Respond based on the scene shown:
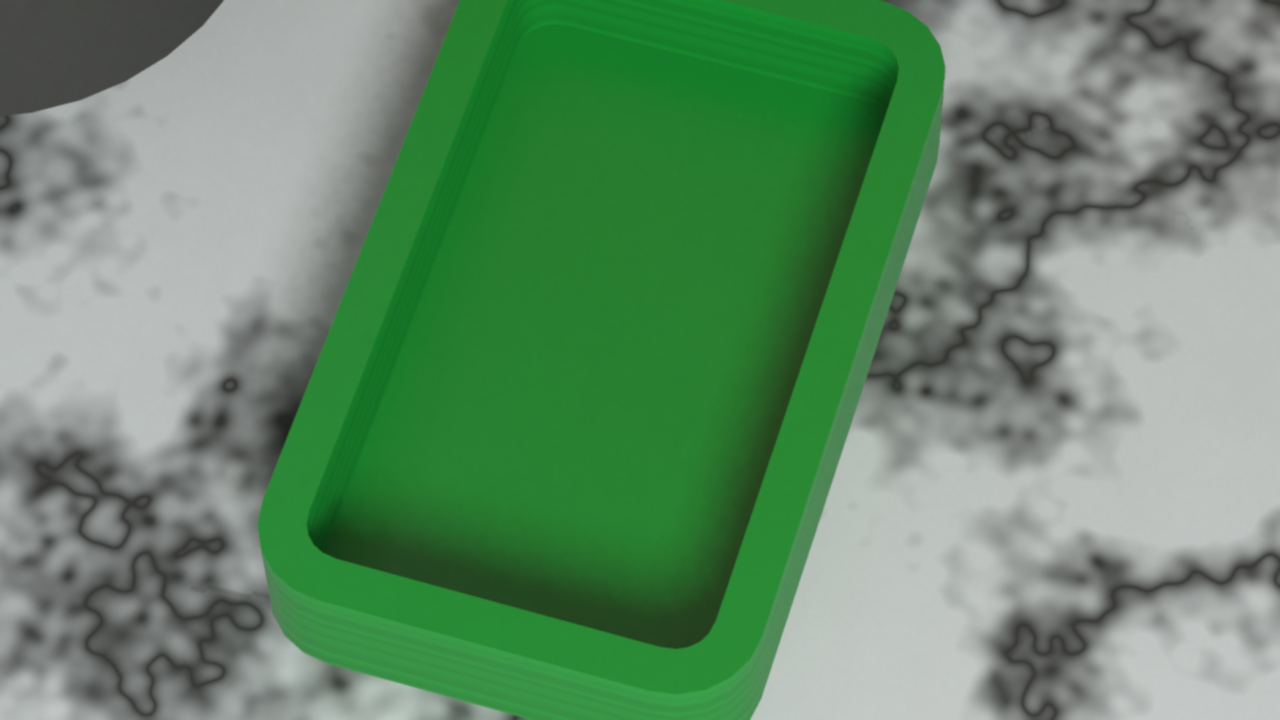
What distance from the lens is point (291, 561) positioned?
655mm

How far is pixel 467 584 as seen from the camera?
672 mm

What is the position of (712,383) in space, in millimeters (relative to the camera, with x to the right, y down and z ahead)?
(11, 3, 688)

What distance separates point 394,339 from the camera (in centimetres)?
68.5

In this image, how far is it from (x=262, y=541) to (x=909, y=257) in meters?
0.112

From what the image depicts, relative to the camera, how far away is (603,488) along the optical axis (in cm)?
68.0

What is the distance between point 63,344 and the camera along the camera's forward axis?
69.6 cm

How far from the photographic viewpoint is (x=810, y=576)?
0.675 m

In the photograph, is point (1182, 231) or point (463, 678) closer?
point (463, 678)

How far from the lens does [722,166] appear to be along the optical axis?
70.7 centimetres

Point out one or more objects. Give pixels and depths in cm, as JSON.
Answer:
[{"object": "tray", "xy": [605, 352], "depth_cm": 69.1}]

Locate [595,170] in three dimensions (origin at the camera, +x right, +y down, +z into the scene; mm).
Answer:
(-7, -29, 707)

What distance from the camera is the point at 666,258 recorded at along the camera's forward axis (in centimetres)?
69.9

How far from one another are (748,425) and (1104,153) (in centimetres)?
7.3

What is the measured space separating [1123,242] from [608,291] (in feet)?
0.257

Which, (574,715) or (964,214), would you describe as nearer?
(574,715)

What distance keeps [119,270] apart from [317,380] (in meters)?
0.049
